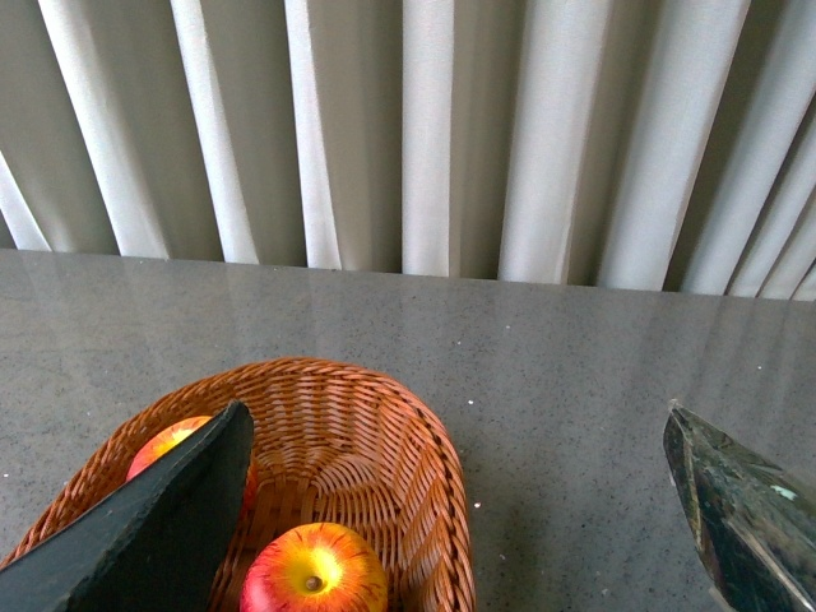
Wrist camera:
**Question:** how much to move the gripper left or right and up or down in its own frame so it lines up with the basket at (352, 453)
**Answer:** left 51 mm, down 221 mm

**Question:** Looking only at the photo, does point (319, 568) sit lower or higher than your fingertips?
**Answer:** lower

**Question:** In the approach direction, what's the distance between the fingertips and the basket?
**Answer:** 210 mm

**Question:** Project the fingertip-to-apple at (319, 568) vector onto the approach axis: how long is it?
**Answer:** 76 mm

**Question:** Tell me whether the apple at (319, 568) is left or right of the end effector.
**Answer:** left

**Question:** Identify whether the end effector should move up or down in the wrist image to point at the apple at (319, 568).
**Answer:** down

